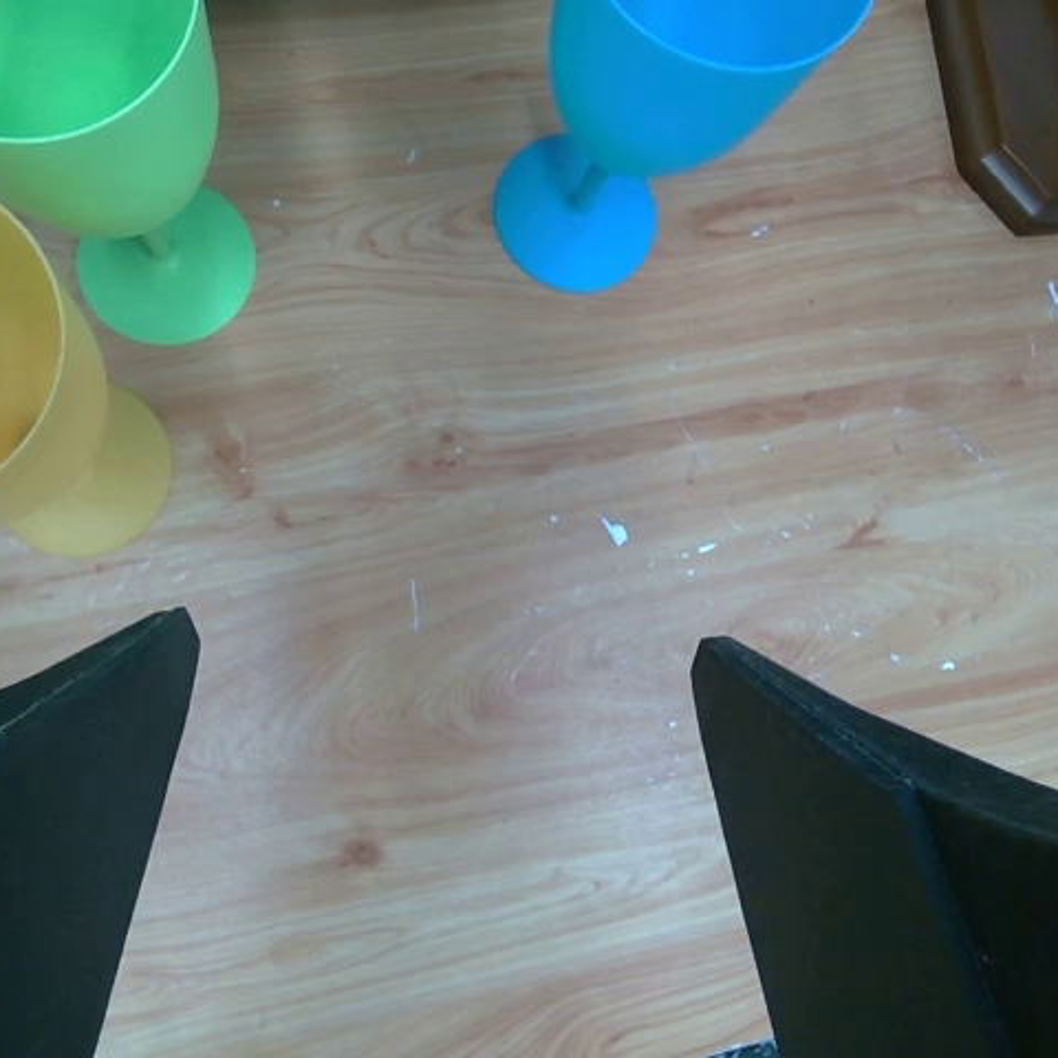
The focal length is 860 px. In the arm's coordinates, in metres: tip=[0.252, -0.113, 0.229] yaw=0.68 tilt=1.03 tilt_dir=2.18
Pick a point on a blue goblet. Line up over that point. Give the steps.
Blue goblet: pixel (664, 82)
Going straight down, the gripper lands at: (392, 657)
Gap right in the picture: about 0.064 m
Gap up in the picture: about 0.155 m
Picture right, in the arm's axes = (cos(yaw), sin(yaw)) = (cos(0.68), sin(0.68)) = (0.778, 0.629)
Picture up, in the arm's axes = (-sin(yaw), cos(yaw)) = (-0.629, 0.778)
Move = gap right * picture right + gap up * picture up = 0.064 * (0.778, 0.629) + 0.155 * (-0.629, 0.778) = (-0.048, 0.161) m
Goal = tip + move = (0.252, -0.113) + (-0.048, 0.161) = (0.204, 0.048) m
Distance to move = sqrt((-0.048)^2 + 0.161^2) = 0.168 m
Lined up before the move (within 0.02 m)? 0.168 >= 0.02, so no
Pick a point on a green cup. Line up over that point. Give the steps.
Green cup: pixel (76, 109)
Going straight down, the gripper lands at: (392, 657)
Gap right in the picture: about -0.116 m
Gap up in the picture: about 0.180 m
Picture right, in the arm's axes = (cos(yaw), sin(yaw)) = (cos(0.68), sin(0.68)) = (0.778, 0.629)
Picture up, in the arm's axes = (-sin(yaw), cos(yaw)) = (-0.629, 0.778)
Move = gap right * picture right + gap up * picture up = -0.116 * (0.778, 0.629) + 0.180 * (-0.629, 0.778) = (-0.203, 0.067) m
Goal = tip + move = (0.252, -0.113) + (-0.203, 0.067) = (0.049, -0.046) m
Distance to move = sqrt((-0.203)^2 + 0.067^2) = 0.214 m
Lined up before the move (within 0.02 m)? 0.214 >= 0.02, so no
